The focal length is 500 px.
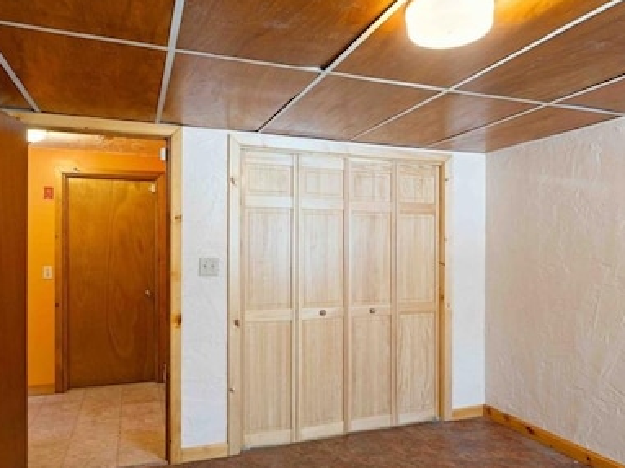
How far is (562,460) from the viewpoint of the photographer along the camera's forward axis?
296cm

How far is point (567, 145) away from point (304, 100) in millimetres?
1764

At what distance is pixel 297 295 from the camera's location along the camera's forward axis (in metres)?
3.37

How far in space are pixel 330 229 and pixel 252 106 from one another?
112 centimetres

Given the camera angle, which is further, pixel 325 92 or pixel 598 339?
pixel 598 339

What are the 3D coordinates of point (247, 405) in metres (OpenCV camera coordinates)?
(-0.42, 1.12, 3.23)

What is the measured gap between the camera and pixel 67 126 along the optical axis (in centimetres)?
287

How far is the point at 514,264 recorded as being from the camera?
356cm

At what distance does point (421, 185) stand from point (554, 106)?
48.9 inches

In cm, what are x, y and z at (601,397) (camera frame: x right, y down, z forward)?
(170, 96, 284)

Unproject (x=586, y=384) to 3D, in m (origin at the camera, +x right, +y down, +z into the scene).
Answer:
(1.67, 0.91, 2.94)

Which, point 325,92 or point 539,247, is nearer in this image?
point 325,92

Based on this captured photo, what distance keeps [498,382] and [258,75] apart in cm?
285

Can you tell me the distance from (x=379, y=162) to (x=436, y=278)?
0.97 m

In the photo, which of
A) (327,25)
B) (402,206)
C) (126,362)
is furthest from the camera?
(126,362)

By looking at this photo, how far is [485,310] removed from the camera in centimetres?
382

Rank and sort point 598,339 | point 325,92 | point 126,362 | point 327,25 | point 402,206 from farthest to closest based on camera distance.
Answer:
1. point 126,362
2. point 402,206
3. point 598,339
4. point 325,92
5. point 327,25

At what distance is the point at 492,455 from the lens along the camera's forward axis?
304 centimetres

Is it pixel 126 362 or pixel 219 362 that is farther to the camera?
pixel 126 362

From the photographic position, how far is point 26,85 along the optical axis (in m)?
2.37

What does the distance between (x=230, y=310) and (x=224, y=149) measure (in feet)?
3.32

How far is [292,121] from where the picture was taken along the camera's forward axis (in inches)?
116

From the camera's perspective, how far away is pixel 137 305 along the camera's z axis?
15.9 feet
